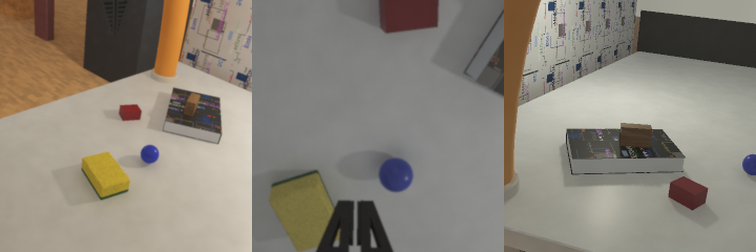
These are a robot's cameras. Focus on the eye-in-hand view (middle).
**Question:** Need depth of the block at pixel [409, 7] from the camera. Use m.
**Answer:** Approximately 0.284 metres.

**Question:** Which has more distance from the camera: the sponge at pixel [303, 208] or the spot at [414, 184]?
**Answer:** The spot at [414, 184].

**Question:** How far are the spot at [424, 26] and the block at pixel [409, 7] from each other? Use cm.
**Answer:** Approximately 2.2 centimetres.

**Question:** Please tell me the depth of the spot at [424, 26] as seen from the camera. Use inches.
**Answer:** Approximately 11.6 inches.

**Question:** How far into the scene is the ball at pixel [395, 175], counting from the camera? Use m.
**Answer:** Approximately 0.352 metres.

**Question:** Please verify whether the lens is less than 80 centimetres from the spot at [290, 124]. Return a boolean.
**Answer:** True

